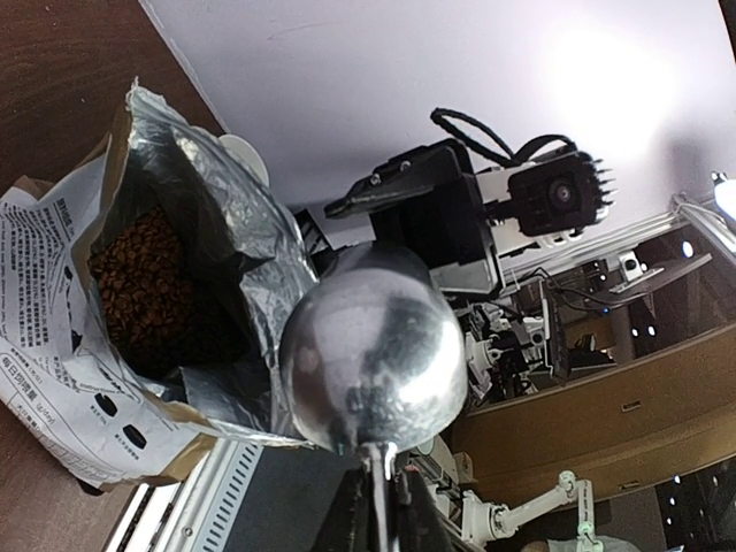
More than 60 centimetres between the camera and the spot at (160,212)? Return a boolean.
False
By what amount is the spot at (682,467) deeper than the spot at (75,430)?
Roughly 183.6 centimetres.
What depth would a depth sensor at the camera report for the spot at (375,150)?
Roughly 68.0 centimetres.
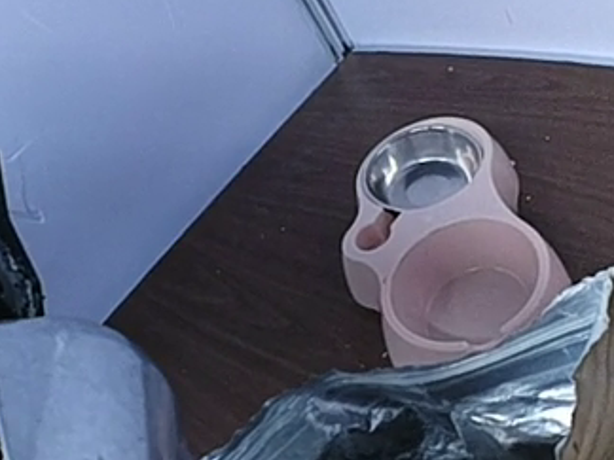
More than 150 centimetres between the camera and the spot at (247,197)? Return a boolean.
False
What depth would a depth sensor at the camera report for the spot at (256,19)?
Roughly 89.3 centimetres.
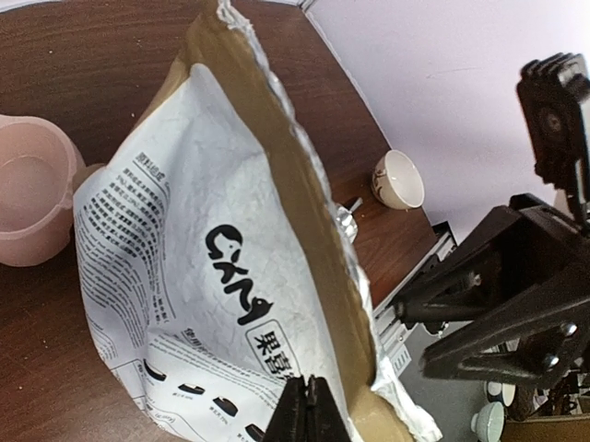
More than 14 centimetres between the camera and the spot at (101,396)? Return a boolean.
True
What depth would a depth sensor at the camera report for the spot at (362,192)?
Roughly 57.0 centimetres.
